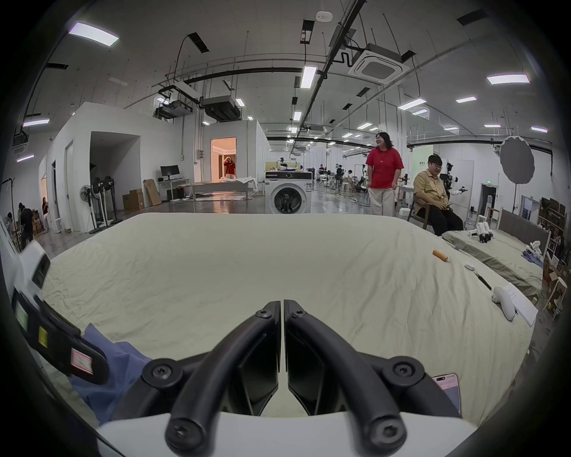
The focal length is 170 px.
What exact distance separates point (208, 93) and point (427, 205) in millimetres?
7893

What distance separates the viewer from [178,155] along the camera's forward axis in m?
5.44

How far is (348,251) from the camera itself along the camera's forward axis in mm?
552

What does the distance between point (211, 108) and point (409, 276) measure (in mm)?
6705

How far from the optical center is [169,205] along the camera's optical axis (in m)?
4.46

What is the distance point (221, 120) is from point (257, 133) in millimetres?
1628

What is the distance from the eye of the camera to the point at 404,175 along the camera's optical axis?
568.1cm

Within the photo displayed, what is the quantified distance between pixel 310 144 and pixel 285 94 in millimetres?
3124

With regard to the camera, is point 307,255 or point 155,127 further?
point 155,127

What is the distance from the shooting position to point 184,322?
0.25 m

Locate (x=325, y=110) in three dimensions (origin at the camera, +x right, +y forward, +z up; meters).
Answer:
(2.146, 7.453, 6.351)

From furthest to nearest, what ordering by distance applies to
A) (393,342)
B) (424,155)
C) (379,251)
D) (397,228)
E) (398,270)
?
(424,155) → (397,228) → (379,251) → (398,270) → (393,342)

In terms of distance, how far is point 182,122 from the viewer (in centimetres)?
501.3

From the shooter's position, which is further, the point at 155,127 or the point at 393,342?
the point at 155,127

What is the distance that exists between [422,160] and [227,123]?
24.067 ft

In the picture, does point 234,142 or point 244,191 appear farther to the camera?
point 234,142

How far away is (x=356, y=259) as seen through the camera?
0.50 metres

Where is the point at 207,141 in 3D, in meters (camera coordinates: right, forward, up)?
(-3.284, 6.025, 3.680)

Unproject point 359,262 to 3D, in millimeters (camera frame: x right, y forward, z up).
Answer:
(228, 481, -102)

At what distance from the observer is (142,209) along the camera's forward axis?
153.01 inches

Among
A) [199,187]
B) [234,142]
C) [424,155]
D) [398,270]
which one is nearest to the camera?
[398,270]

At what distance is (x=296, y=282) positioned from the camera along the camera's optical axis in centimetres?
39.9

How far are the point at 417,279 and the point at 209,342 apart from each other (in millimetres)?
532
